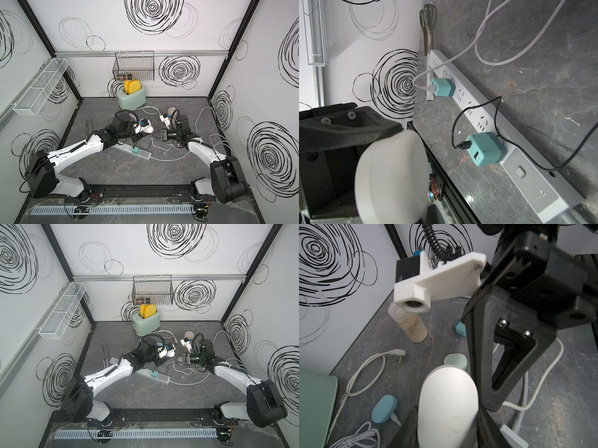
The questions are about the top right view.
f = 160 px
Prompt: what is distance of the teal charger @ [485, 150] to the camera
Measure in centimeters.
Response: roughly 26.7cm

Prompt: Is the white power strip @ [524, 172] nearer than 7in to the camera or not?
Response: no

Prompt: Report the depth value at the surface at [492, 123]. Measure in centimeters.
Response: roughly 29.5cm

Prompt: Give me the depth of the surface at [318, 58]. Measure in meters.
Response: roughly 0.525m

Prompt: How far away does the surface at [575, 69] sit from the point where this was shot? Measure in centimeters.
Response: roughly 22.3cm

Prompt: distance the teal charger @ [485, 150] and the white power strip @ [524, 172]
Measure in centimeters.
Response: roughly 5.7cm

